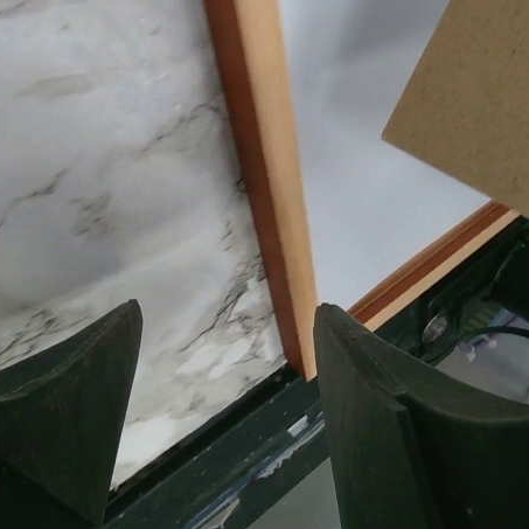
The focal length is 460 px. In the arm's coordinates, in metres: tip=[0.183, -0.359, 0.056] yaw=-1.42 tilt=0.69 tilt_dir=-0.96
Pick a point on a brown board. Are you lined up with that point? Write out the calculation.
Brown board: at (509, 105)
Going straight down, the gripper lands at: (171, 260)
Error right in the picture ≈ 0.070 m
Error up in the picture ≈ 0.063 m
Picture right, in the arm's axes = (cos(yaw), sin(yaw)) = (cos(-1.42), sin(-1.42)) = (0.150, -0.989)
Picture up, in the arm's axes = (-sin(yaw), cos(yaw)) = (0.989, 0.150)
Move = error right × picture right + error up × picture up = 0.070 × (0.150, -0.989) + 0.063 × (0.989, 0.150) = (0.073, -0.060) m
Goal = tip + move = (0.183, -0.359) + (0.073, -0.060) = (0.256, -0.419) m
Distance to move = √(0.073² + (-0.060)²) = 0.094 m
Lined up (within 0.02 m)? 0.094 ≥ 0.02, so no
